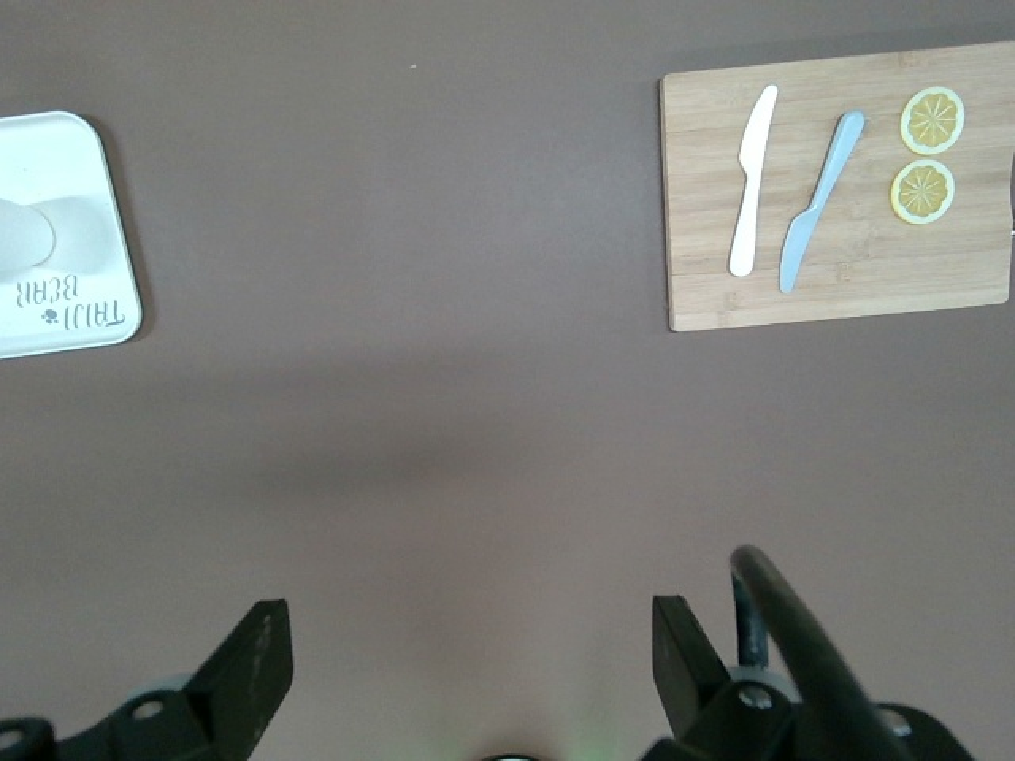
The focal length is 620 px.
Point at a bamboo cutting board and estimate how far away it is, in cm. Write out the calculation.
Pixel: (873, 262)
Opposite edges: (832, 59), (854, 316)
Apparent span = sqrt((854 - 832)**2 + (316 - 59)**2) = 258 px
True span ~ 23.7 cm
Distance = focal length * true span / apparent span = 620 * 23.7 / 258 = 57.0 cm
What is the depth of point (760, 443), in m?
0.632
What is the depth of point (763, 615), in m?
0.105
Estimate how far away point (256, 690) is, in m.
0.129
